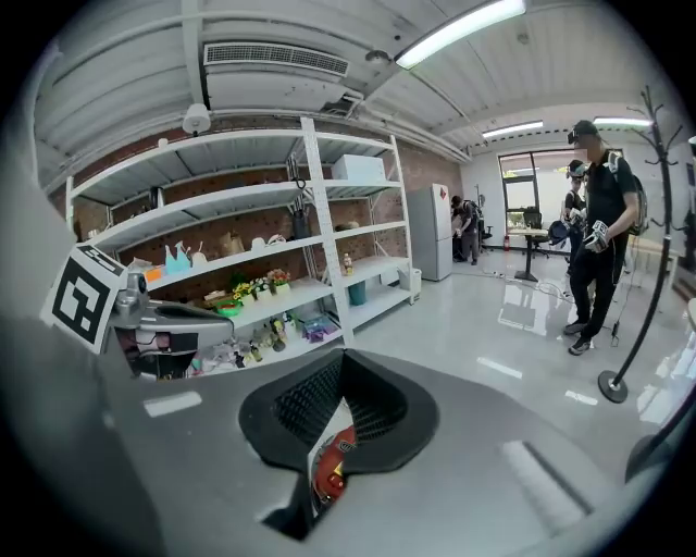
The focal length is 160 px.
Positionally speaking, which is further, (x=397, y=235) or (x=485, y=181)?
(x=485, y=181)

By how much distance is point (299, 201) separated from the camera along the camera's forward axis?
5.082 feet

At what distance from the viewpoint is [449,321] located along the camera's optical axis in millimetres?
1423

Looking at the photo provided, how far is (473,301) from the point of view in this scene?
64.01 inches

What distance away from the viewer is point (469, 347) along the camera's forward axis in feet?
3.46

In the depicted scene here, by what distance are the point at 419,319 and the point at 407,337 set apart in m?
0.33

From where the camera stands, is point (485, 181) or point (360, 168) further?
point (485, 181)

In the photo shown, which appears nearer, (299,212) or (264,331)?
(299,212)

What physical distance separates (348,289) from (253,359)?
3.563ft

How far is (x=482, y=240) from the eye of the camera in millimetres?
3626

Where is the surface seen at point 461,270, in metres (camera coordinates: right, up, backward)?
(2.060, 0.129, -2.601)

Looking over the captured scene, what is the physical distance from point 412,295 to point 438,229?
106.7 centimetres

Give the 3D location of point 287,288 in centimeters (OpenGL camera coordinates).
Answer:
(-48.5, -9.3, -130.7)

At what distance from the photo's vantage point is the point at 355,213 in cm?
197.6

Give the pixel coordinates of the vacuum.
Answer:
(332, 473)

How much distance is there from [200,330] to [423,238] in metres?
2.61

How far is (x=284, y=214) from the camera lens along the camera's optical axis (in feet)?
5.11

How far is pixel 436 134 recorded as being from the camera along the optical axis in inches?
93.15
